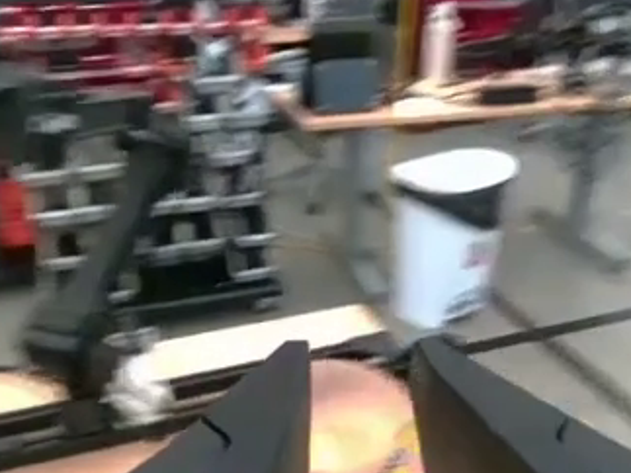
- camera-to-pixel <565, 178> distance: 3.8m
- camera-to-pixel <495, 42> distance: 2.9m
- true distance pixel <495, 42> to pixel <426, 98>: 0.6m
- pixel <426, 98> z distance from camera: 2.5m
